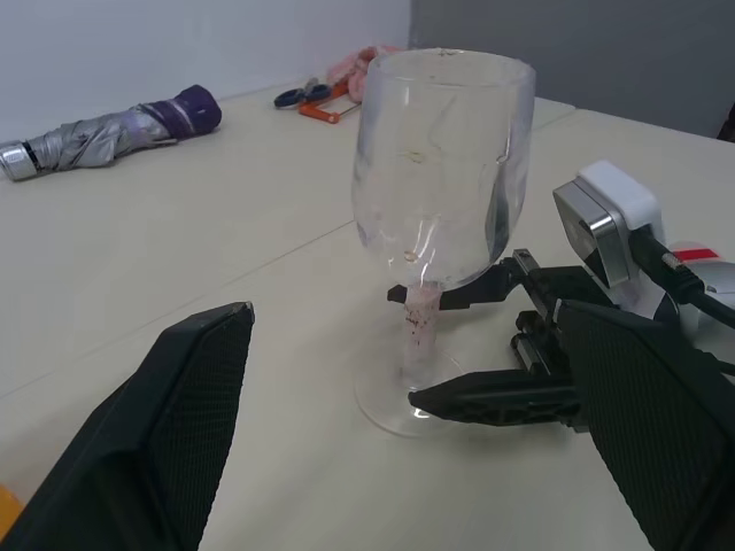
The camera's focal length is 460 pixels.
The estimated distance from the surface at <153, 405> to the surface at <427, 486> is 0.184 meters.
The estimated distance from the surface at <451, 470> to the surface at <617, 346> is 0.164 meters.
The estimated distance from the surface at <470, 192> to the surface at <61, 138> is 0.490 meters.
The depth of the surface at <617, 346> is 0.081 meters.
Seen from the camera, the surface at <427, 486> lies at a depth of 0.216 meters.
